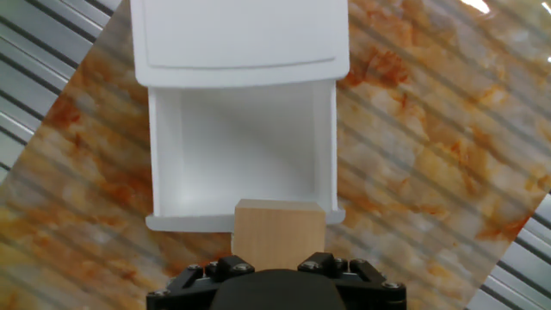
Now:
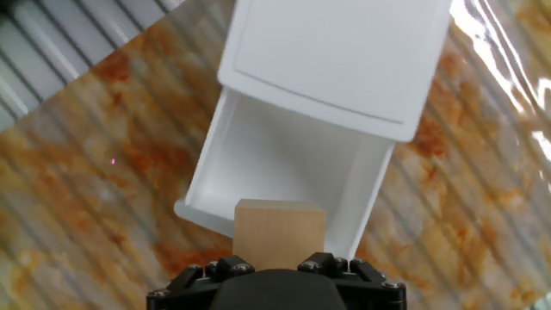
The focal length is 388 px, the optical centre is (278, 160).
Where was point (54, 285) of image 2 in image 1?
out of view
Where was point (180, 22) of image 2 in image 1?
[108, 47]
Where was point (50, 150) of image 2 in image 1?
[34, 213]
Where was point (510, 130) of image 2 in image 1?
[468, 30]
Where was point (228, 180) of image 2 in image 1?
[202, 178]
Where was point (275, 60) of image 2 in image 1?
[187, 43]
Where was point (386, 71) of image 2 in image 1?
[299, 12]
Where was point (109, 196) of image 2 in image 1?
[105, 237]
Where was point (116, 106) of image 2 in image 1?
[79, 148]
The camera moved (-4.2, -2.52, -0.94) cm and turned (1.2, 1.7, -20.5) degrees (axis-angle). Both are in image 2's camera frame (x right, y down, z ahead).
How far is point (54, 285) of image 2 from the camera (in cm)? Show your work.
Match in image 1: out of view, so can't triangulate
Depth by eye ≈ 51.7 cm
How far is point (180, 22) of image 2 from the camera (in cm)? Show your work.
Match in image 1: (108, 47)
Lens distortion: small
With the camera's turn undone = (108, 47) rotated by (-1.2, -1.7, 20.5) degrees = (145, 0)
Shift in x = 145 - 180 = -35 px
Pixels from centre = 145 - 278 = -133 px
Depth = (focal length × move right - pixels from centre × move ahead) / shift = (388 × (-4.2) - (-133) × (-0.94)) / (-35) = (-1629.6 - 125.02) / (-35) = -1754.62 / (-35) = 50.1 cm
